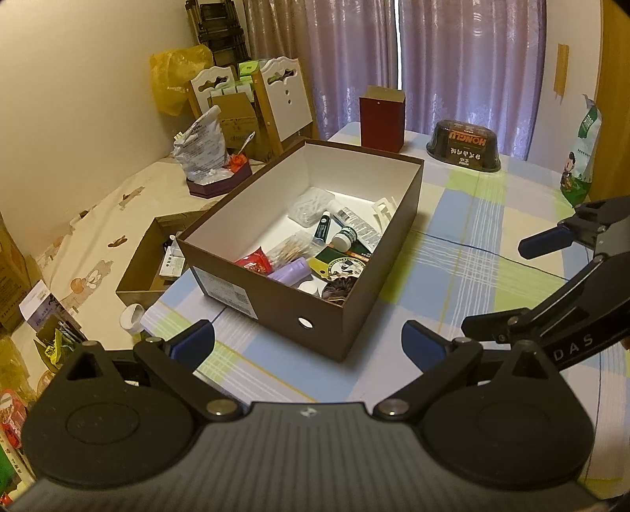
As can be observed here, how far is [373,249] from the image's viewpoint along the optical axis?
468 millimetres

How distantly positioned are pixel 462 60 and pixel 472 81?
0.132m

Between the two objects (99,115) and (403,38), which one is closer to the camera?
(99,115)

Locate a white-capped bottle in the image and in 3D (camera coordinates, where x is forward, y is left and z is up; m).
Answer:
(343,237), at (0.463, -0.053, 0.022)

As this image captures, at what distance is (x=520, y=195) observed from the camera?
556mm

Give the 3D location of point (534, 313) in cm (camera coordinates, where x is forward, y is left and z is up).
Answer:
(11.4, -11.4, -3.1)

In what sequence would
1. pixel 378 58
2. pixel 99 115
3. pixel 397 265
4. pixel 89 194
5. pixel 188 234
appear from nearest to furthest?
pixel 188 234
pixel 397 265
pixel 99 115
pixel 89 194
pixel 378 58

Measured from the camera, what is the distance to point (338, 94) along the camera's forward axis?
164.2cm

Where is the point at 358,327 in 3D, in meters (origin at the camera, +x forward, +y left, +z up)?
(0.352, -0.059, -0.094)

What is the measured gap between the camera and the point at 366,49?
1381 millimetres

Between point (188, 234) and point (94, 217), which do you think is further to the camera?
point (94, 217)

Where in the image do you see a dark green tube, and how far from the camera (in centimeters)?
[322, 231], 50.9 centimeters

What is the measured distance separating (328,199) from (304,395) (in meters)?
0.361

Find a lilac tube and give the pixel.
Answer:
(289, 271)

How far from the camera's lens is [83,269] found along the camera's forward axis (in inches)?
35.92

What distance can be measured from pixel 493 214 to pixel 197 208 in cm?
102.5

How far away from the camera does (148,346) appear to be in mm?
85

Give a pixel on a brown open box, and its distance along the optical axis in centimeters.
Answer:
[276,292], 30.5 centimeters

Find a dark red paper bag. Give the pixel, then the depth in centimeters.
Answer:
[382,118], 66.8 centimeters

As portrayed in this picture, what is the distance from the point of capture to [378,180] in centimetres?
53.5

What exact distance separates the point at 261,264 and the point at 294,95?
1166 millimetres

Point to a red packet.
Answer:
(254, 263)

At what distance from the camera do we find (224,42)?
5.152ft
